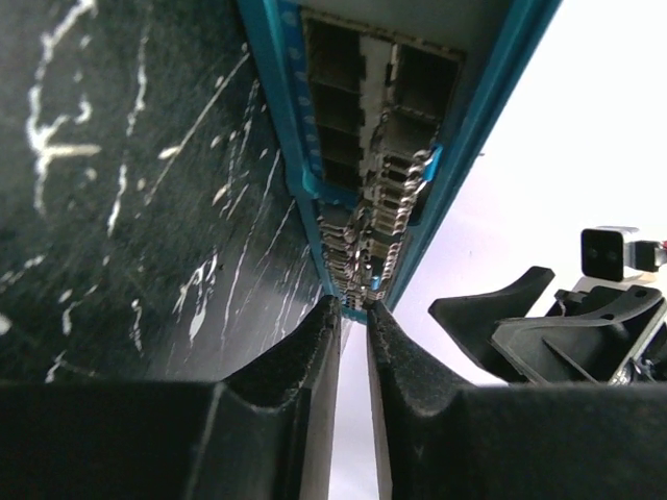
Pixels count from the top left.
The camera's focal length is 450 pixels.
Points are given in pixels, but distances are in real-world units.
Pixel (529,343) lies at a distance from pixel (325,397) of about 21.1 centimetres.
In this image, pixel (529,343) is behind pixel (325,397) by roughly 17.0 centimetres.
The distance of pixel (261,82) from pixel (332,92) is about 1.4 centimetres.
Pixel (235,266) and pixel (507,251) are 73.4 centimetres apart.
